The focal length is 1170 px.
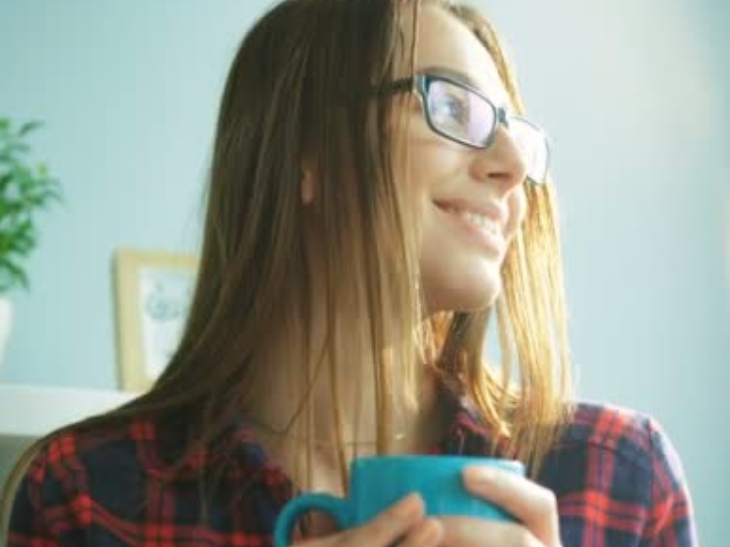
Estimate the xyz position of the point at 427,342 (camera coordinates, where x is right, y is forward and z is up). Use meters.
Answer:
(0.06, 1.08, -0.06)

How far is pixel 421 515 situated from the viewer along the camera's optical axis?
23.4 inches

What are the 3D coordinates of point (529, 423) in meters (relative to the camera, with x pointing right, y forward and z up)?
(0.14, 0.98, -0.13)

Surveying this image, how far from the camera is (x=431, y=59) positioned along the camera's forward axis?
972mm

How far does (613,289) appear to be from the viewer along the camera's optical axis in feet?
7.13

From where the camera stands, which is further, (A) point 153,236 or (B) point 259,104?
(A) point 153,236

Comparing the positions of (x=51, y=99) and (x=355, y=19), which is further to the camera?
(x=51, y=99)

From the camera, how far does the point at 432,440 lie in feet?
3.29

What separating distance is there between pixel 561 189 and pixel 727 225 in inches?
17.1

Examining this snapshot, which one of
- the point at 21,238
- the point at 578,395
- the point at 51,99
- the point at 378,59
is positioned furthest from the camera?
the point at 578,395

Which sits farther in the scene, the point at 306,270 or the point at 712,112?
the point at 712,112

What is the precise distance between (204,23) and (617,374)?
0.98m

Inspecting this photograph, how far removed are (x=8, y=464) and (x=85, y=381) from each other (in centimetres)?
33

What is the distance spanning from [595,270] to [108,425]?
1350 millimetres

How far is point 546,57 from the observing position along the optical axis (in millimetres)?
2153

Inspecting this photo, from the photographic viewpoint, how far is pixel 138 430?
3.19 ft

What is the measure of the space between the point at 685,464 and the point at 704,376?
0.18m

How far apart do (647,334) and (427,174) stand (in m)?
1.37

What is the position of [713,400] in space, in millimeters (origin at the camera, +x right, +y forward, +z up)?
(685, 2264, -250)

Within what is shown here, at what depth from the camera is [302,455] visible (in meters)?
0.96

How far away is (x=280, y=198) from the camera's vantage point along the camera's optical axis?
982mm

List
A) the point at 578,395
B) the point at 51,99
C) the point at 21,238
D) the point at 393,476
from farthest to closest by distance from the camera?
the point at 578,395 → the point at 51,99 → the point at 21,238 → the point at 393,476

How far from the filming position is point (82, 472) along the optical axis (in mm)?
924
